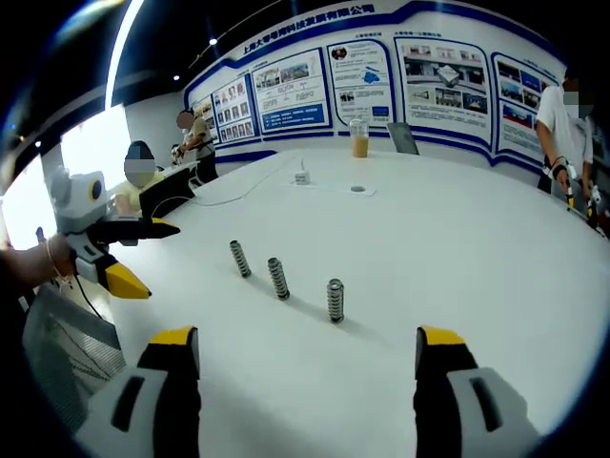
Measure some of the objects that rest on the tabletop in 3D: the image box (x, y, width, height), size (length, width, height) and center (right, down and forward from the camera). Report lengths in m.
1. metal spring: [327, 279, 17, 44], [0.013, 0.009, 0.057], [0.030, 0.074, 0.185] m
2. metal spring: [268, 258, 22, 43], [0.015, 0.013, 0.055], [-0.028, 0.060, 0.225] m

